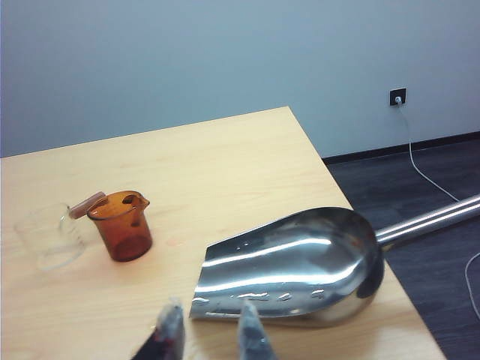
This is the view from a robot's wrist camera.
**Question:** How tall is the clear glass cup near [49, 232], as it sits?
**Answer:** About 5.1 centimetres.

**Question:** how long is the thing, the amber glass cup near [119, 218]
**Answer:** About 8.1 centimetres.

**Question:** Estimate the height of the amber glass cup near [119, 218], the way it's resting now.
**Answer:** About 5.9 centimetres.

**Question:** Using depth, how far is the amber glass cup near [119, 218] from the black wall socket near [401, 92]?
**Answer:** About 189.8 centimetres.

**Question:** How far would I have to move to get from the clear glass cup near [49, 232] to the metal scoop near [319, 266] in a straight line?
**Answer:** About 29.8 centimetres.

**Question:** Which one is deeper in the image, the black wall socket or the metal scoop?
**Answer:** The black wall socket.

